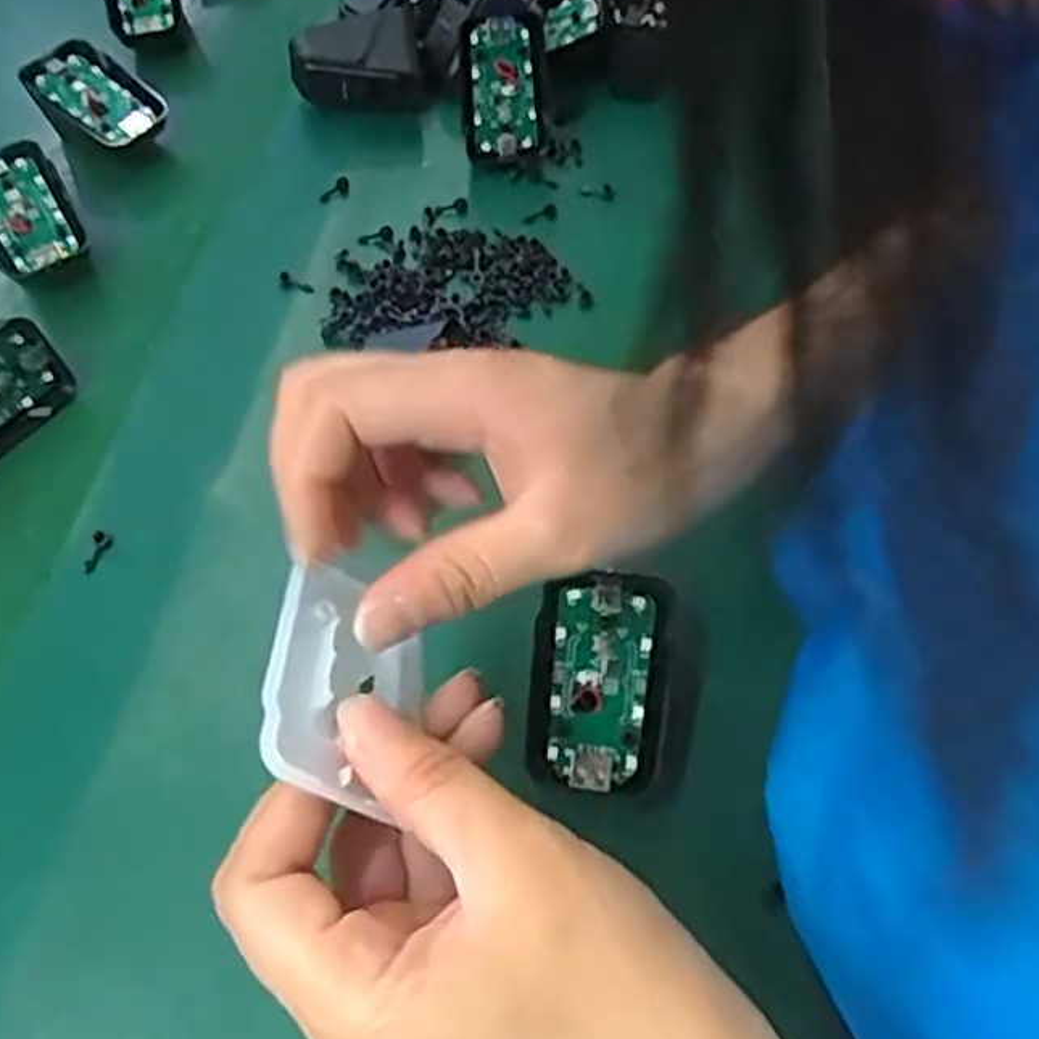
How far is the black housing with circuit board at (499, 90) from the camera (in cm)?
48.4
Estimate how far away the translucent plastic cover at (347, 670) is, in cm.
23.5
